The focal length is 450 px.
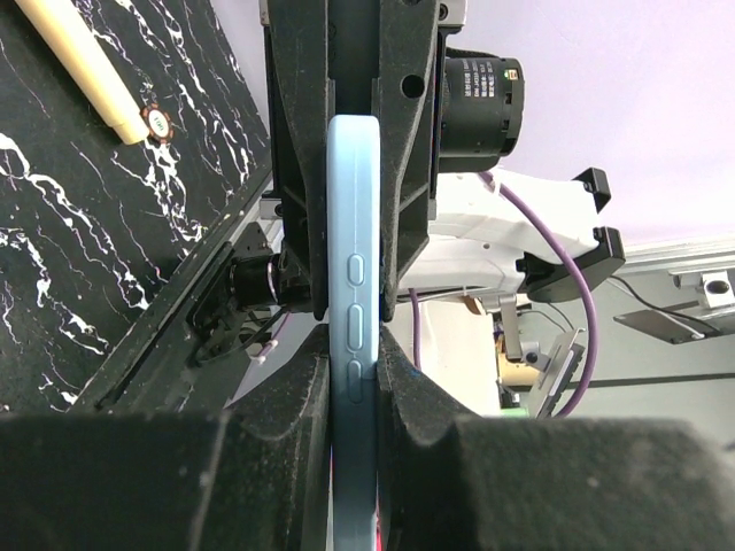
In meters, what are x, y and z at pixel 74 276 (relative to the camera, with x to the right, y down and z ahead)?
(-0.224, -0.002, 0.350)

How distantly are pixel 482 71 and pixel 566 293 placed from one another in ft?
0.937

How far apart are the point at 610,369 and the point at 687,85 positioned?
2548mm

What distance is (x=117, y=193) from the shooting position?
401 millimetres

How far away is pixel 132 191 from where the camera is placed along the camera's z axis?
16.49 inches

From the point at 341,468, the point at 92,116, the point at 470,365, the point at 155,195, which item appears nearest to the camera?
the point at 341,468

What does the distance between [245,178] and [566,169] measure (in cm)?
47.7

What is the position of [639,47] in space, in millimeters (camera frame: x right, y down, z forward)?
(352, -291, 558)

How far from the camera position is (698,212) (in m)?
0.689

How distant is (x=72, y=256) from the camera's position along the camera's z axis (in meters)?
0.351

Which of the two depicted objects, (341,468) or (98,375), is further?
(98,375)

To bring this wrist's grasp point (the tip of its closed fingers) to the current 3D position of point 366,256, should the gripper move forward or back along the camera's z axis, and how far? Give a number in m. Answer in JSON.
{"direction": "back", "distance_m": 0.046}

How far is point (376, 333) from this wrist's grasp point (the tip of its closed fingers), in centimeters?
4.3

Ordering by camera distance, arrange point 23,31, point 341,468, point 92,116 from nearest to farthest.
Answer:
point 341,468
point 23,31
point 92,116

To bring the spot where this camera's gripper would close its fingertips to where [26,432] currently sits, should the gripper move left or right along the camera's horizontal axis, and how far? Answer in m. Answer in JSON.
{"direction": "left", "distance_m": 0.023}

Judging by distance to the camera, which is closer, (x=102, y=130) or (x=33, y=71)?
(x=33, y=71)

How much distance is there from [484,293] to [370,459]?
737 mm

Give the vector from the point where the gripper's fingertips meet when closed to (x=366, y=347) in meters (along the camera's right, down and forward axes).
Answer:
(0.004, -0.002, -0.043)

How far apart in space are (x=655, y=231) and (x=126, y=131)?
0.764 m

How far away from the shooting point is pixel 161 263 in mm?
441

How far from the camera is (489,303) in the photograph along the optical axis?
830mm

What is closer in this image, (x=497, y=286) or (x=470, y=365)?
(x=497, y=286)

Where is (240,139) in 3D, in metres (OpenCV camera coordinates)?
(-0.162, -0.191, 0.614)

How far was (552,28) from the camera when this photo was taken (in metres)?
0.564

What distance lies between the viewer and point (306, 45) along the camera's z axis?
152mm

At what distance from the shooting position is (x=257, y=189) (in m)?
0.644

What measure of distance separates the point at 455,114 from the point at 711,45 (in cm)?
51.4
